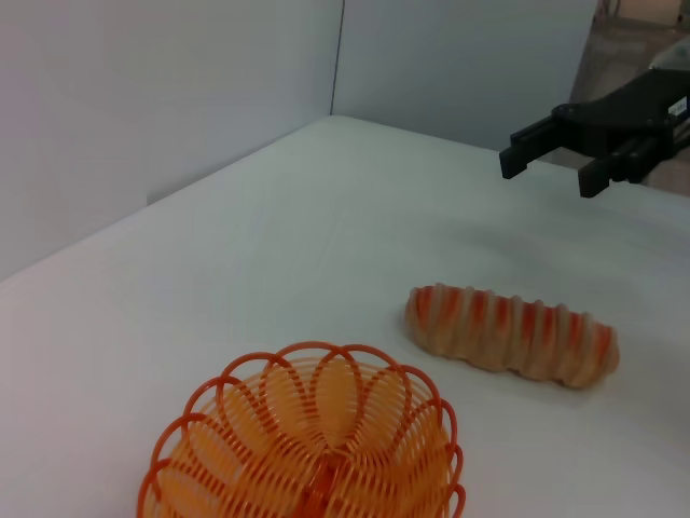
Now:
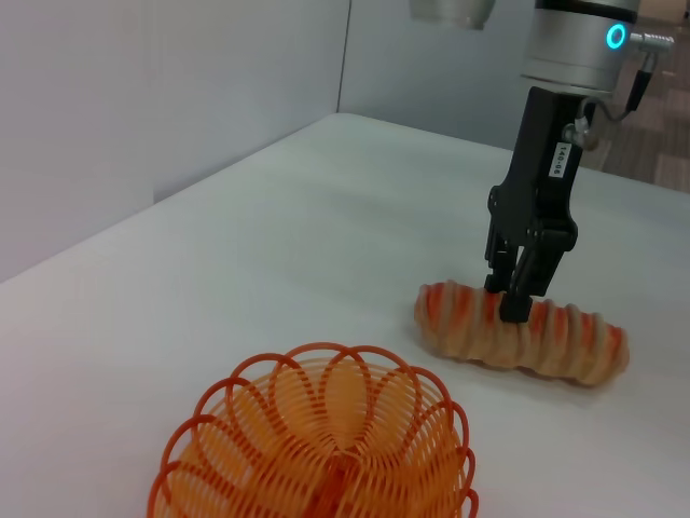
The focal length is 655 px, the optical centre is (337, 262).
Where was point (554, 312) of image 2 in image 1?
[543, 312]
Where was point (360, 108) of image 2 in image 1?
[354, 110]
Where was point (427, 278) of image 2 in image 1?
[416, 283]
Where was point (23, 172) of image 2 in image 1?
[15, 173]
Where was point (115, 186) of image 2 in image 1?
[108, 187]
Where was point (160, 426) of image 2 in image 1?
[151, 426]
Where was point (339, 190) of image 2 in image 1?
[332, 192]
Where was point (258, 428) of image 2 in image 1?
[248, 427]
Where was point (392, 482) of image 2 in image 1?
[382, 480]
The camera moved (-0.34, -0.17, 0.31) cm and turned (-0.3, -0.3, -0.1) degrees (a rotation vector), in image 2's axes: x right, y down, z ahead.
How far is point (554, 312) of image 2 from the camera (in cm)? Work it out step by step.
In image 1: (543, 312)
Lens distortion: small
Without the rotation = (543, 312) rotated by (0.3, 0.3, 0.1) degrees = (547, 309)
Parallax in x = 547 - 554 = -7 px, too small to triangulate
Depth by eye ≈ 42.8 cm
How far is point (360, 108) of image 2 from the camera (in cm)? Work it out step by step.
In image 1: (354, 110)
Lens distortion: small
Without the rotation = (354, 110) rotated by (0.3, 0.3, 0.1) degrees = (358, 106)
Parallax in x = 358 - 360 = -2 px, too small to triangulate
Depth by eye ≈ 91.3 cm
